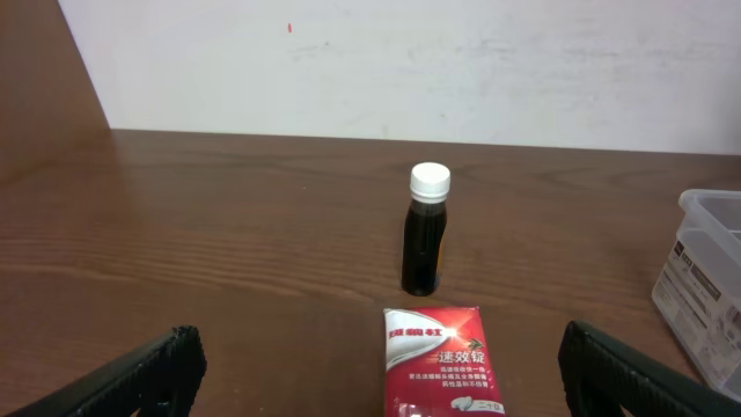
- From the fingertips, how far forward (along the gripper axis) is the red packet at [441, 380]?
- 8.5 centimetres
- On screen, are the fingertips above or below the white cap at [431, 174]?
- below
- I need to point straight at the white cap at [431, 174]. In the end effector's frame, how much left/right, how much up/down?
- right 4.4 centimetres / down 2.8 centimetres
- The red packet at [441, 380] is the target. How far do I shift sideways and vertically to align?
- right 4.1 centimetres / down 11.8 centimetres
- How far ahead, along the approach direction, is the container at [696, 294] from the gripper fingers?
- 14.1 centimetres
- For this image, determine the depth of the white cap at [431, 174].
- 28.1 centimetres
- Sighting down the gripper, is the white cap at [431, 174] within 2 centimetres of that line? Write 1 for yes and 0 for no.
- 0
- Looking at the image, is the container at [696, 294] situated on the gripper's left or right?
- right
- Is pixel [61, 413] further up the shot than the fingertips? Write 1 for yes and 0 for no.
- 0
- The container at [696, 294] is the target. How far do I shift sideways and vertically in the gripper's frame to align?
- right 23.1 centimetres / down 9.9 centimetres
